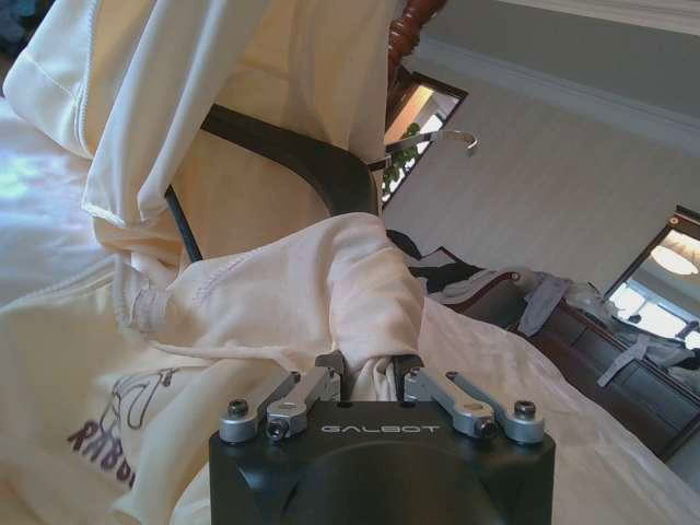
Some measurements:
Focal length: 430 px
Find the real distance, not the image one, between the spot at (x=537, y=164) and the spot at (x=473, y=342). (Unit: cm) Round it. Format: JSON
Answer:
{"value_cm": 335}
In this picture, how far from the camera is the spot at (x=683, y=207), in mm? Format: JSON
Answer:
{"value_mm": 3014}
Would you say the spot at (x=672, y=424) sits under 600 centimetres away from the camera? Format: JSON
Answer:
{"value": true}
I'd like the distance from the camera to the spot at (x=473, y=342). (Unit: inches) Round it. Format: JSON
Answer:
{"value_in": 40}
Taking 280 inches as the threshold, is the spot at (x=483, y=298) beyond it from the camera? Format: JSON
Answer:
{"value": false}
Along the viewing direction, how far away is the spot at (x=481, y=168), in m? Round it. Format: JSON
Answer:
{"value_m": 4.20}
